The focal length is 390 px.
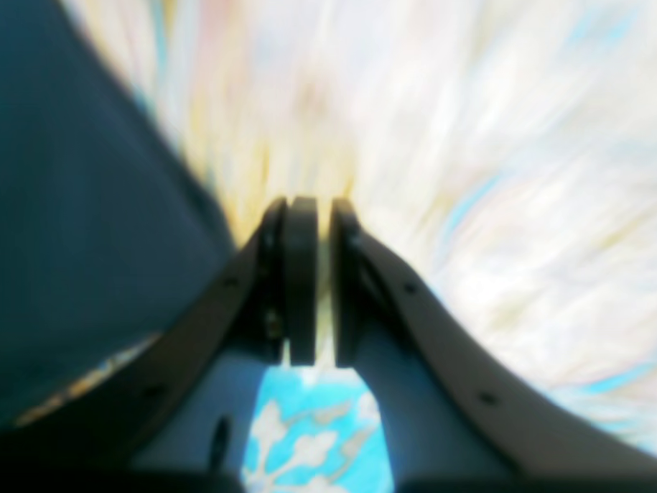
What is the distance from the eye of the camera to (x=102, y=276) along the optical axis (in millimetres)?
133

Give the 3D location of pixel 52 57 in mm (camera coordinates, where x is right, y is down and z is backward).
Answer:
(-95, -65, -131)

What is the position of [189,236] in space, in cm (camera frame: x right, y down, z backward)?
(-4.7, -0.3, -13.2)

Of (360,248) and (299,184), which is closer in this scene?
(360,248)

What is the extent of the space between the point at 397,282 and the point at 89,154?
11.6cm

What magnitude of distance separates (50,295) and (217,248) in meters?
0.062

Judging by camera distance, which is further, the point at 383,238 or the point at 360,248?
the point at 383,238

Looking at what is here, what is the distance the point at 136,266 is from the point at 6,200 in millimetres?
49

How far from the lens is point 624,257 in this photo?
13.6cm

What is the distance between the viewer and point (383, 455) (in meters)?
0.137

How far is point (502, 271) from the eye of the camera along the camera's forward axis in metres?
0.135

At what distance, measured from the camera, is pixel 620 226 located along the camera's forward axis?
0.135 metres

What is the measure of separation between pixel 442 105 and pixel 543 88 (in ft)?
0.109

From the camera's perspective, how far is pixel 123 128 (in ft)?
0.435

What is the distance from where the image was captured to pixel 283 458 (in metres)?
0.138

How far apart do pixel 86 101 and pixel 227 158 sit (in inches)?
2.09

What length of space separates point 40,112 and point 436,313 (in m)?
0.143

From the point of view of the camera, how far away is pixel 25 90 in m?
0.129

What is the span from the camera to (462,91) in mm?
133

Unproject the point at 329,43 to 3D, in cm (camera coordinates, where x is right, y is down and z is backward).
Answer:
(0.0, -6.7, -13.1)
